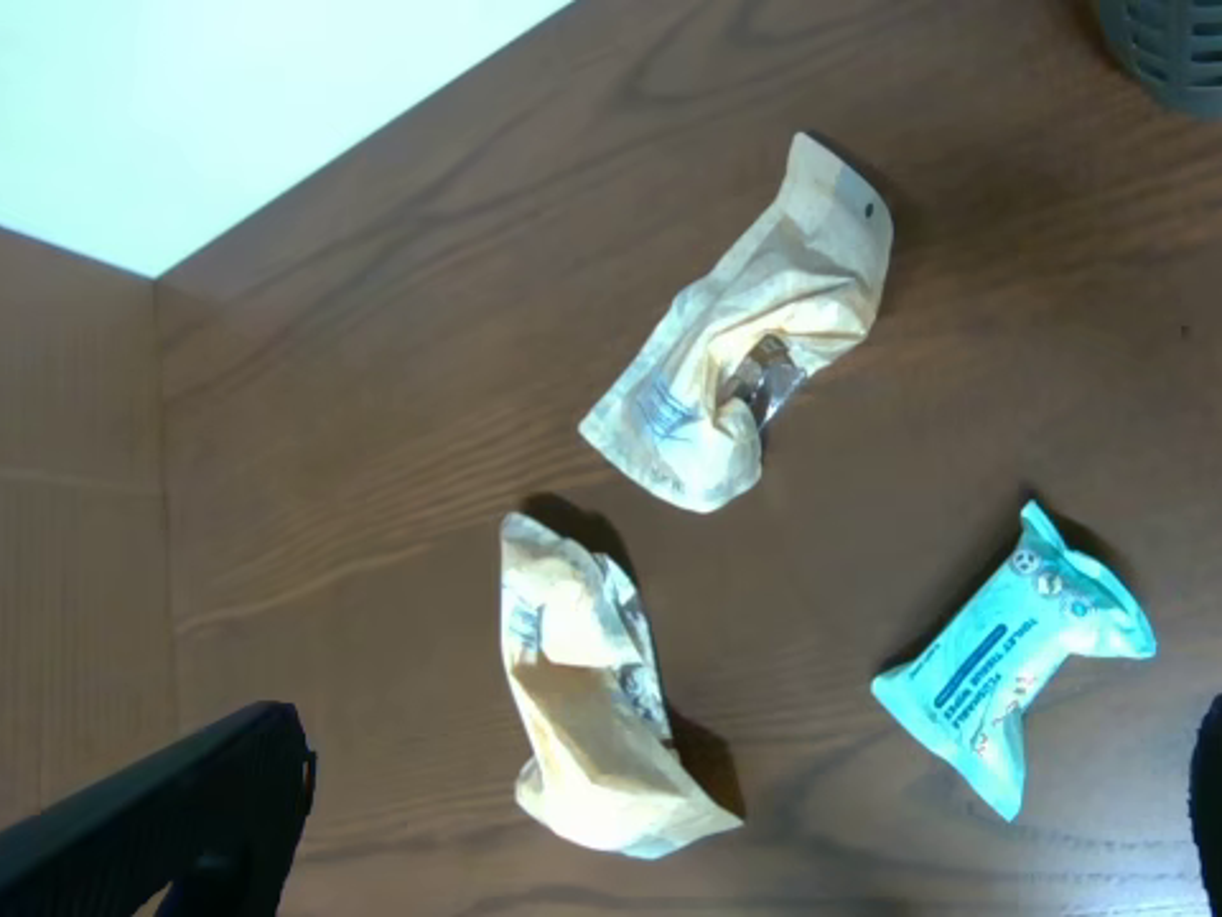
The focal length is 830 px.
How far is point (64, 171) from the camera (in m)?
0.65
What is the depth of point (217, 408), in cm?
71.6
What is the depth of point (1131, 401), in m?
0.40
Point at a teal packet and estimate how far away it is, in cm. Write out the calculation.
Pixel: (1052, 610)
Edges: (939, 755), (1102, 566)
Size in pixels = sqrt((1102 - 939)**2 + (755 - 566)**2) = 250 px
True size ~ 11.3 cm
Distance = focal length * true size / size in pixels = 830 * 11.3 / 250 = 37.5 cm
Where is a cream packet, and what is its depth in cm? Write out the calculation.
Pixel: (762, 322)
Edges: (644, 484), (867, 186)
Size in pixels = sqrt((867 - 644)**2 + (484 - 186)**2) = 372 px
True size ~ 20.4 cm
Distance = focal length * true size / size in pixels = 830 * 20.4 / 372 = 45.5 cm
